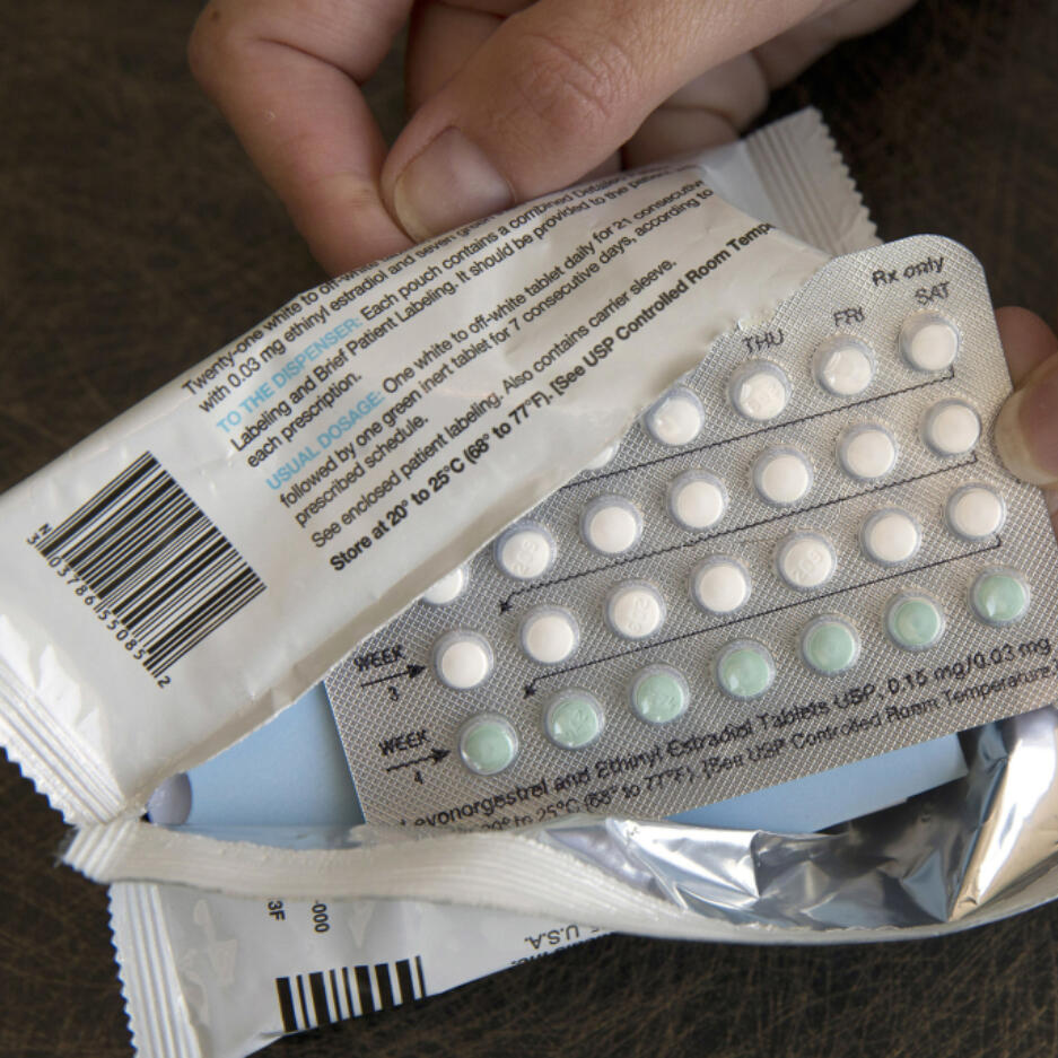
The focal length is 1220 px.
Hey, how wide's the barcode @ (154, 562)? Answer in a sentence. I'd say 0.8in.
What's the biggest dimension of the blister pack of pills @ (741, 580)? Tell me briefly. About 3.8in, I think.
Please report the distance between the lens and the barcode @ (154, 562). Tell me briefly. 5.5in, roughly.
